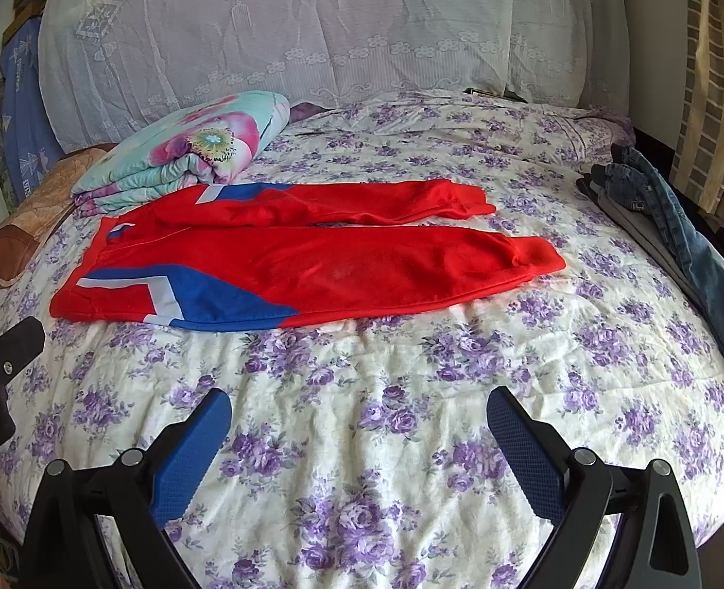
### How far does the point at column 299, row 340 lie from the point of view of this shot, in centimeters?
27.1

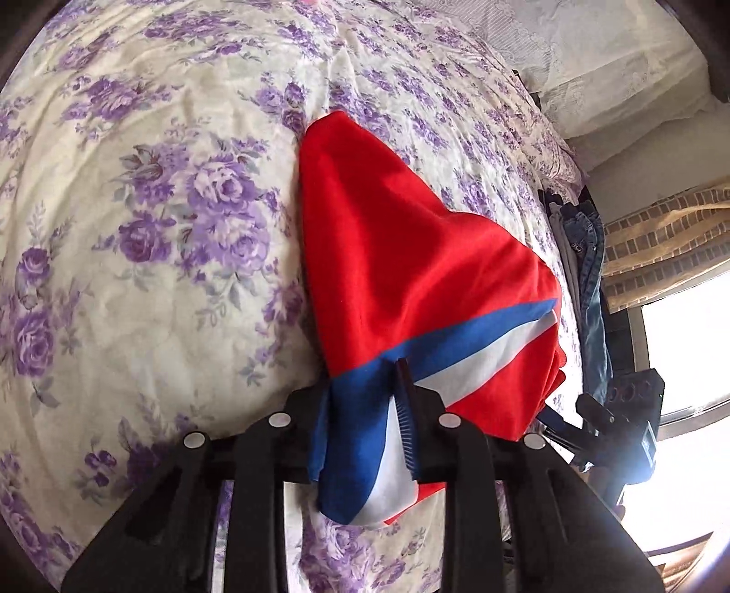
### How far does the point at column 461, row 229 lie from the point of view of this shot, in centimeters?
14.4

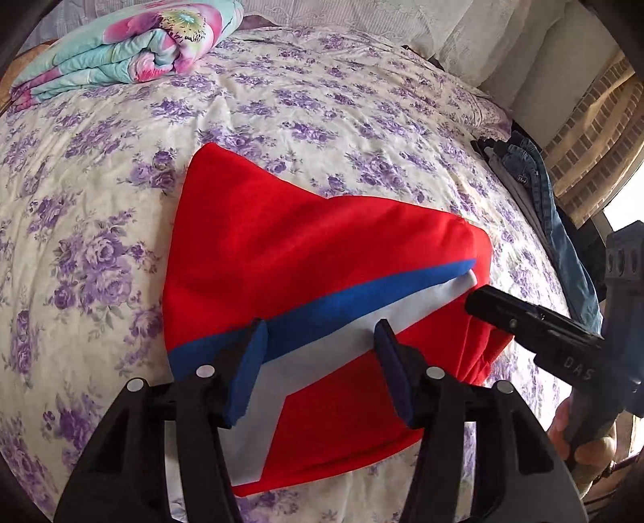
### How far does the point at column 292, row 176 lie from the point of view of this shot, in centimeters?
20.8

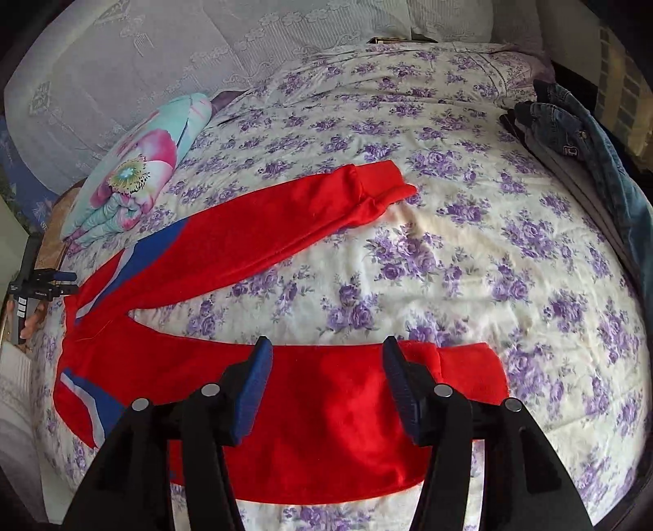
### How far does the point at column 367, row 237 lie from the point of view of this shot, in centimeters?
25.4

